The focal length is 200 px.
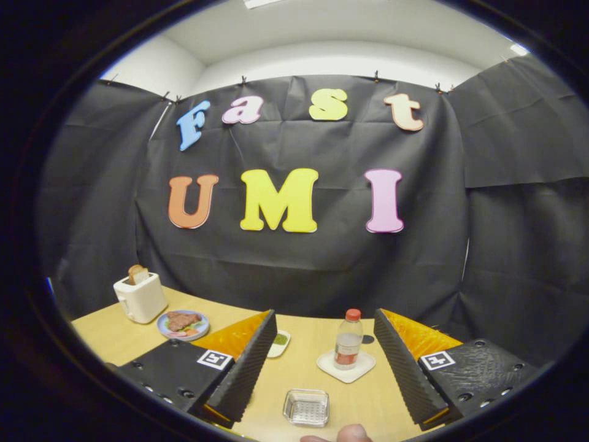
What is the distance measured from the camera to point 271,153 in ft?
2.527

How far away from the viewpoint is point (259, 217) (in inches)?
30.94

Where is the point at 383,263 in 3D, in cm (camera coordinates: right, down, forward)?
(33.9, 18.9, 69.6)

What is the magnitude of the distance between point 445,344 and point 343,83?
105.7 centimetres

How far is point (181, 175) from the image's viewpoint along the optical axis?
2.784 ft

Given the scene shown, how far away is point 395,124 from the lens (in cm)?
67.1

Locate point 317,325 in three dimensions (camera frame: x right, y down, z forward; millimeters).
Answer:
(61, 404, 581)

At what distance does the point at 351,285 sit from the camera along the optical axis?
2.357 feet

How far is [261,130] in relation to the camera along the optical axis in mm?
777

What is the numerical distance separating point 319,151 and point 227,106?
0.593m

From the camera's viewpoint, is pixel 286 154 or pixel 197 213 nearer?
pixel 286 154

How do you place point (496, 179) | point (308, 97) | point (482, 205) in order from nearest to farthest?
point (496, 179)
point (482, 205)
point (308, 97)

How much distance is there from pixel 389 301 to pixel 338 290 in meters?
0.228

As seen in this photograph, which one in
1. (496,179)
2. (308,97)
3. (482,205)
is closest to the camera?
(496,179)

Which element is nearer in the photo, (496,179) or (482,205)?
(496,179)

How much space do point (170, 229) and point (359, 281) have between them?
0.925 metres

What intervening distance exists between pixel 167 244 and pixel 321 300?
80.6 cm

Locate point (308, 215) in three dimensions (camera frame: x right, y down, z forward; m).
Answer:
(0.052, -0.023, 0.750)

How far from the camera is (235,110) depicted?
0.797 metres

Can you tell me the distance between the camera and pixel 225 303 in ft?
2.661

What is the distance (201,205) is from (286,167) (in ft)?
1.395

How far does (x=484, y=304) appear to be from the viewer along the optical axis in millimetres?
411
